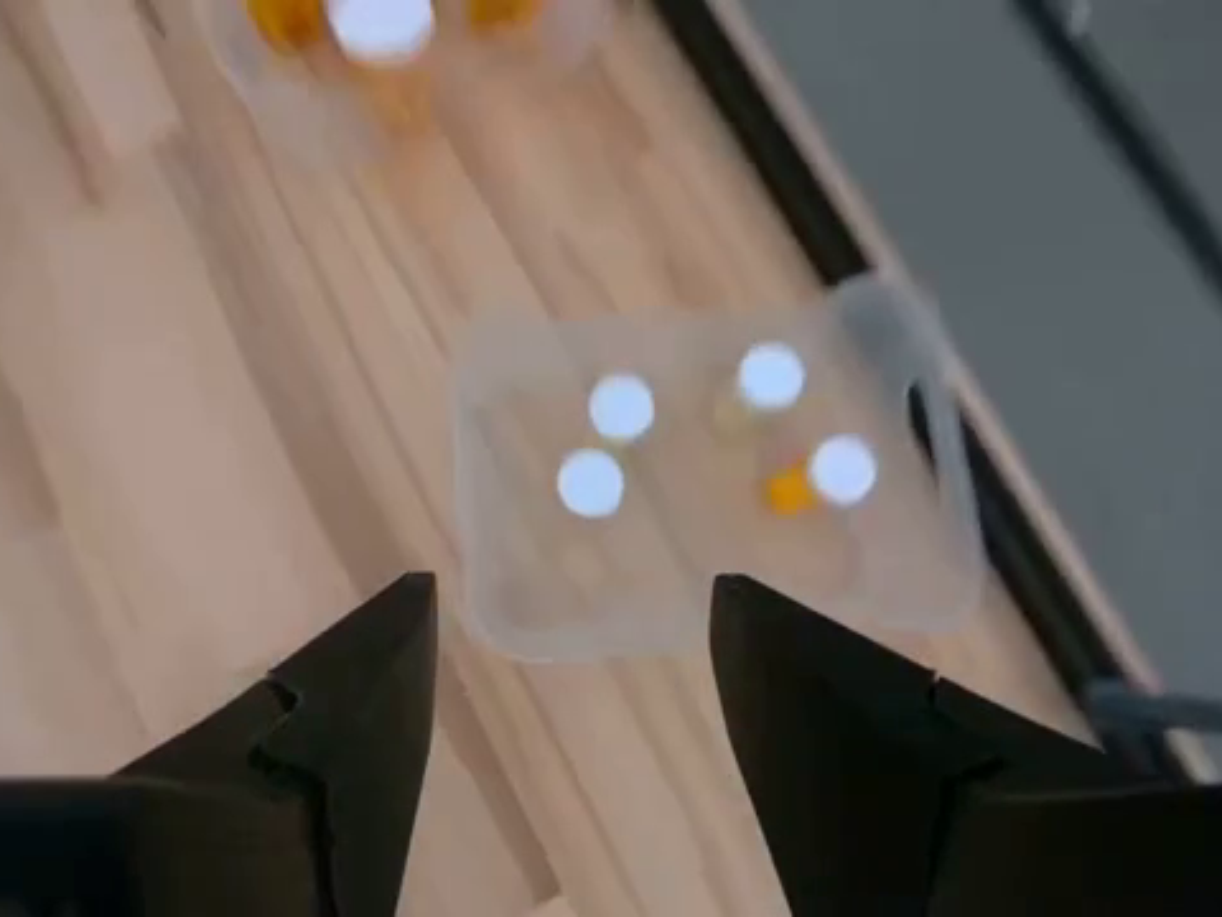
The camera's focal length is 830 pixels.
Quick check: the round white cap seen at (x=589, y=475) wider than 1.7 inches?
nope
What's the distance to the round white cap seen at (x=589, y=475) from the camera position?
Seen from the camera, the round white cap seen at (x=589, y=475) lies at a depth of 33.0 centimetres.
